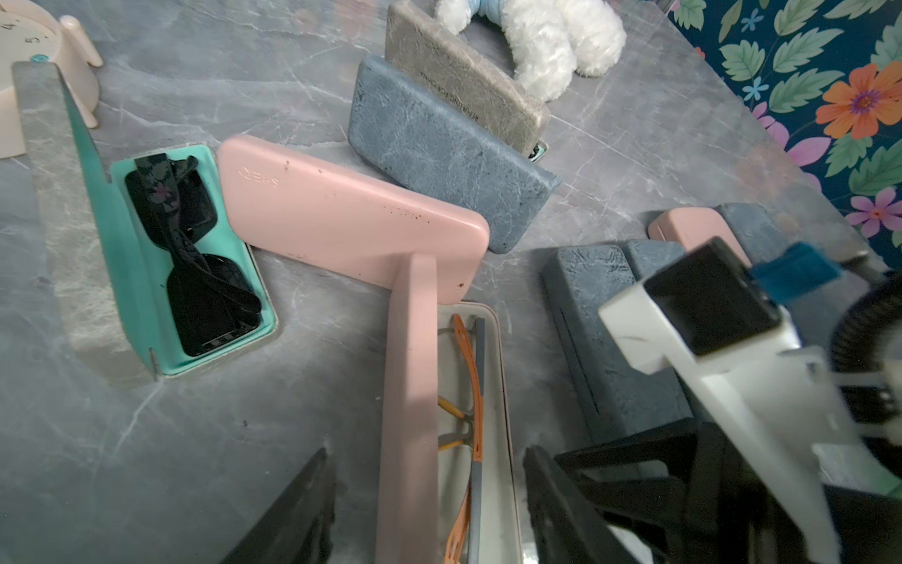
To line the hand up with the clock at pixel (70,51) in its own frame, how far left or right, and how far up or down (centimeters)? left 28 centimeters, then up 13 centimeters
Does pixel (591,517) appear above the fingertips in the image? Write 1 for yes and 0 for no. 0
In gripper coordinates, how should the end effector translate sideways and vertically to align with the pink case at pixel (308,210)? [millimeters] left 78 millimeters, then up 39 millimeters
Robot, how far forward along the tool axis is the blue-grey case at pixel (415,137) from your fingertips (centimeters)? 19 centimeters
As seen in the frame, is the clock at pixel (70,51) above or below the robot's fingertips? above
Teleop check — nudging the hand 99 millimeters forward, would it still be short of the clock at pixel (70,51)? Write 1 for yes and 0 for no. 1
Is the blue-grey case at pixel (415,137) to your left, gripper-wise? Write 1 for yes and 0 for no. 1
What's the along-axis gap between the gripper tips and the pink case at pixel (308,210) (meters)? 0.13 meters
